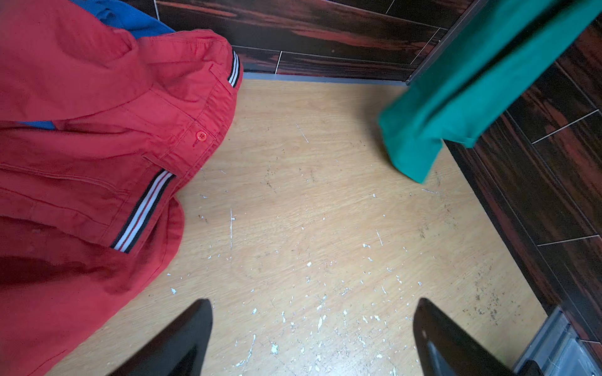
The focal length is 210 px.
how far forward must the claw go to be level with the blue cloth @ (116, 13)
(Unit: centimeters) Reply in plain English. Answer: Approx. 31 cm.
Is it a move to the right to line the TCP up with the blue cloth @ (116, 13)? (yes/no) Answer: No.
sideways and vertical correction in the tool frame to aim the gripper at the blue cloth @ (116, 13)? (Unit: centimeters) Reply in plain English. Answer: It's 26 cm left and 16 cm up.
